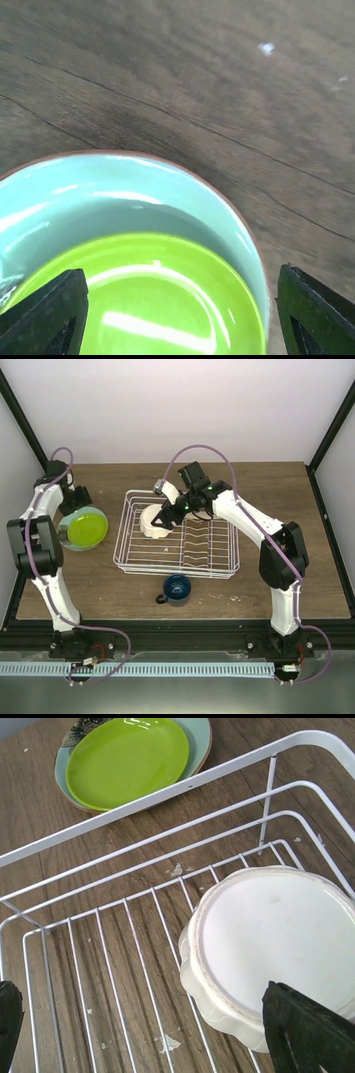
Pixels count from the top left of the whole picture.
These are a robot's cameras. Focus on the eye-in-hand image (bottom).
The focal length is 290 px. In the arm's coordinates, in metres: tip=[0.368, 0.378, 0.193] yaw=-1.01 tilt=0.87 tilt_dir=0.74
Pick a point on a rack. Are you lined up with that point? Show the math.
Rack: at (165, 1041)
Where the gripper would land, going straight down: (182, 1014)
Error right in the image ~ -0.014 m
Error up in the image ~ -0.021 m
Image right, in the arm's axes = (cos(yaw), sin(yaw)) = (cos(-1.01), sin(-1.01)) = (0.532, -0.847)
Image up, in the arm's axes = (-sin(yaw), cos(yaw)) = (0.847, 0.532)
Move = error right * image right + error up * image up = -0.014 * (0.532, -0.847) + (-0.021) * (0.847, 0.532) = (-0.025, 0.001) m
Goal = tip + move = (0.368, 0.378) + (-0.025, 0.001) = (0.343, 0.379) m
Distance to move = sqrt((-0.025)**2 + 0.001**2) = 0.025 m
Lined up (within 0.02 m)? 0.025 >= 0.02, so no
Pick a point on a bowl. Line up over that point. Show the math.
Bowl: at (280, 940)
Where the gripper would land, going straight down: (182, 1014)
Error right in the image ~ 0.073 m
Error up in the image ~ 0.045 m
Image right, in the arm's axes = (cos(yaw), sin(yaw)) = (cos(-1.01), sin(-1.01)) = (0.532, -0.847)
Image up, in the arm's axes = (-sin(yaw), cos(yaw)) = (0.847, 0.532)
Move = error right * image right + error up * image up = 0.073 * (0.532, -0.847) + 0.045 * (0.847, 0.532) = (0.077, -0.038) m
Goal = tip + move = (0.368, 0.378) + (0.077, -0.038) = (0.445, 0.340) m
Distance to move = sqrt(0.077**2 + (-0.038)**2) = 0.086 m
Lined up already (within 0.02 m)? 0.086 >= 0.02, so no
